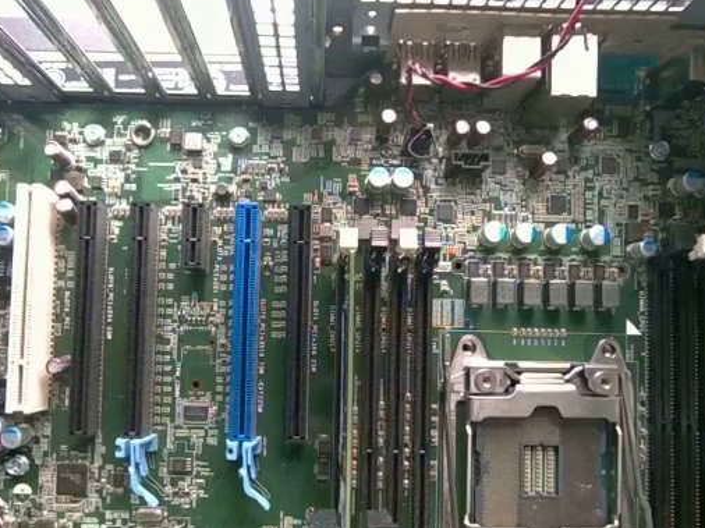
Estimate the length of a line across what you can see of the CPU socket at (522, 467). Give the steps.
True span ≈ 7.7 cm
Edge pixels: (446, 466), (638, 471)
Span in pixels = sqrt((638 - 446)^2 + (471 - 466)^2) = 192 px
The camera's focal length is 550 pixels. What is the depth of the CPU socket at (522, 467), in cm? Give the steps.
Depth = focal length * true span / span in pixels = 550 * 7.7 / 192 = 22.1 cm
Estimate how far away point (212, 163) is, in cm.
22.1
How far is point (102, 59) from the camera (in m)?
0.191
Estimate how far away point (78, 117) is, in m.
0.222
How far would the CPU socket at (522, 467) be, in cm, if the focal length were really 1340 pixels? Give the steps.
Depth = focal length * true span / span in pixels = 1340 * 7.7 / 192 = 53.7 cm
